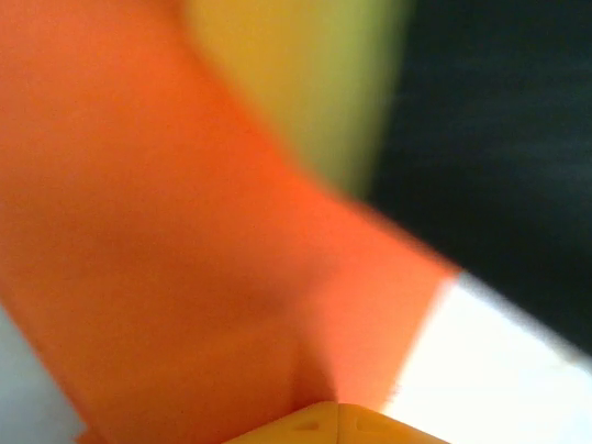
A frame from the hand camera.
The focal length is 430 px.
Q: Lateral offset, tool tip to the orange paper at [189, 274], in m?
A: left by 0.024
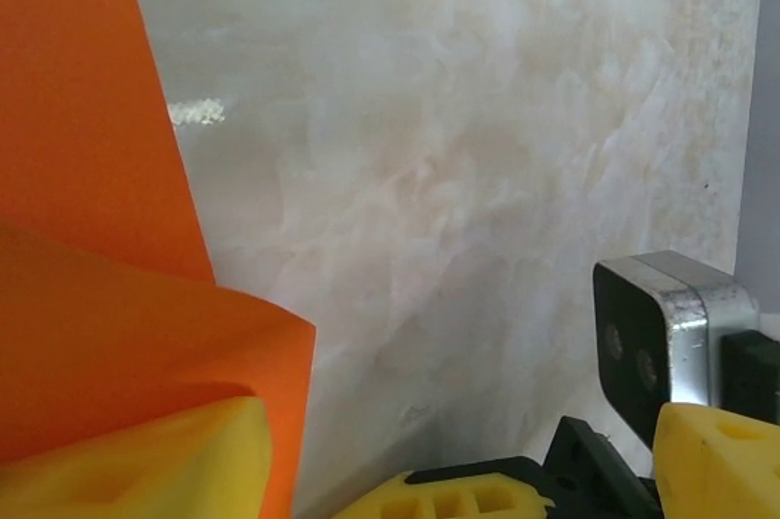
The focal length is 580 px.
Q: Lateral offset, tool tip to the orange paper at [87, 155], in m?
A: left by 0.059
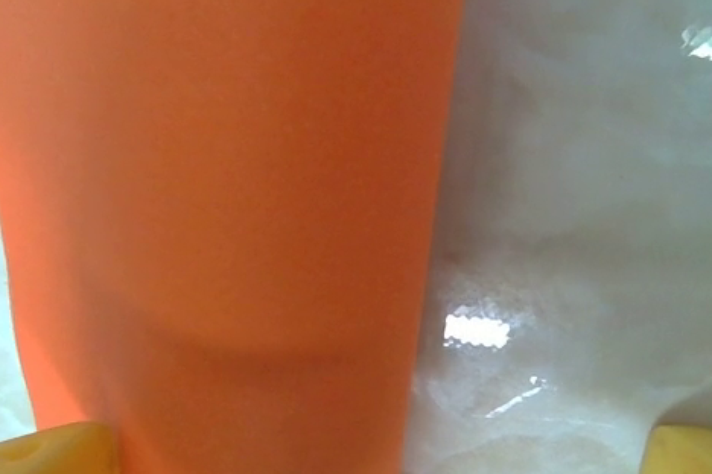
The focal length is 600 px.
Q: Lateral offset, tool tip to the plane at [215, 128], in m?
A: left by 0.020
